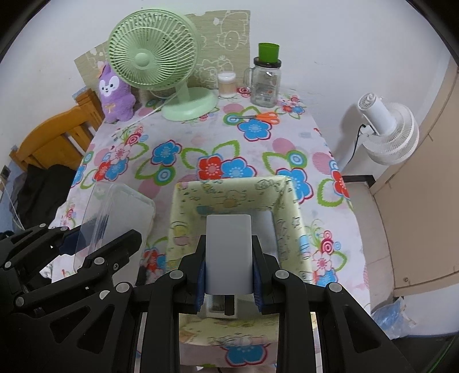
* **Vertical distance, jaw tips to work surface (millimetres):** 155
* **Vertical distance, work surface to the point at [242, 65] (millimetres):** 83
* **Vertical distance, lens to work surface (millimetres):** 286
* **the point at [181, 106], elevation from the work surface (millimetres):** 22
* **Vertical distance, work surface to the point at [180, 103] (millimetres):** 25
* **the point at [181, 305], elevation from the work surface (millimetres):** 208
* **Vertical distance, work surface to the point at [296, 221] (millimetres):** 97
